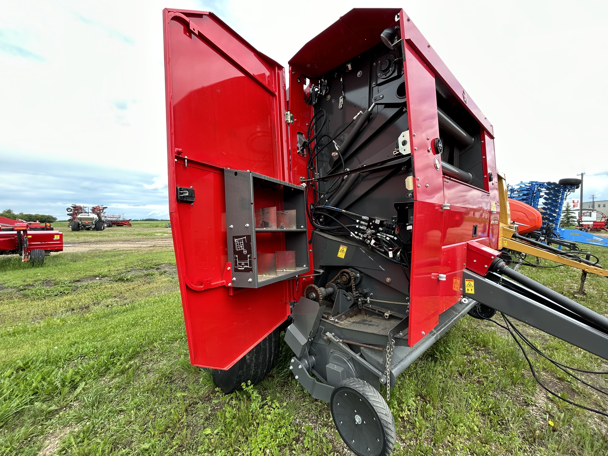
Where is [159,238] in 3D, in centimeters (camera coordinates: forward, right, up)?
(2328, -1336, -95)

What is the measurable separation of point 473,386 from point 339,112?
10.2ft

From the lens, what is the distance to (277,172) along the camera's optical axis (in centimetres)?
241

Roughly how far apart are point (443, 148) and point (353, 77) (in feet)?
5.18

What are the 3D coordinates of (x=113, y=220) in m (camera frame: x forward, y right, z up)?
(42.84, -32.34, 1.34)

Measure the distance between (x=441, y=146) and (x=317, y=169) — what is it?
1.23 meters

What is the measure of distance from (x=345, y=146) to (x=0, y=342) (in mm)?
5269

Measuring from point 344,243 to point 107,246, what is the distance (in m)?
18.6

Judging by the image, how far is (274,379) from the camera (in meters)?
2.58

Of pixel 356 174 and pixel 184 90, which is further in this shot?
pixel 356 174

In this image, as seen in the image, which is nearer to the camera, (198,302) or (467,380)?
(198,302)

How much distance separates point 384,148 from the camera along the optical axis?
7.78ft

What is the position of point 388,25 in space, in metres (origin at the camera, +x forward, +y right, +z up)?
(2.10, 0.70, 1.69)

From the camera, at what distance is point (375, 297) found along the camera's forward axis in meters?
2.40

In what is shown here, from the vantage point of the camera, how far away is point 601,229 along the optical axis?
75.4 ft

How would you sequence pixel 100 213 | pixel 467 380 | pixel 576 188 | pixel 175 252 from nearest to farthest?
pixel 175 252, pixel 467 380, pixel 576 188, pixel 100 213

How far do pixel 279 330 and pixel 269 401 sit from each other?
2.12 ft

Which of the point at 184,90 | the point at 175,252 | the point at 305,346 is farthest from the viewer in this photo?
the point at 305,346

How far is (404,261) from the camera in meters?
2.15

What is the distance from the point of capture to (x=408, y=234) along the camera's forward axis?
2.29 metres

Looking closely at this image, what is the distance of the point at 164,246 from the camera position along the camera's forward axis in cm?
1664

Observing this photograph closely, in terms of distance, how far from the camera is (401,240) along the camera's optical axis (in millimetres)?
2188

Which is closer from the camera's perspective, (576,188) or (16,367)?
(16,367)
